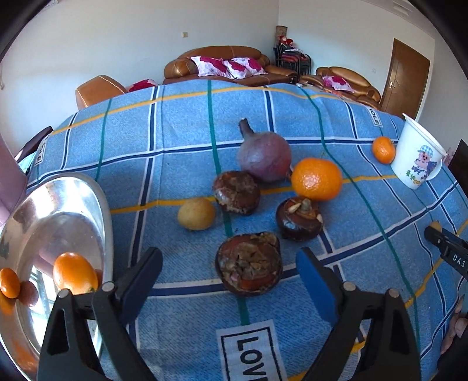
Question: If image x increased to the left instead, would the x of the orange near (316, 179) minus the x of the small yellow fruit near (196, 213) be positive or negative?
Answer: negative

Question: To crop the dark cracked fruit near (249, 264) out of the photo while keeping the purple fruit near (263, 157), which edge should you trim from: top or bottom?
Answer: bottom

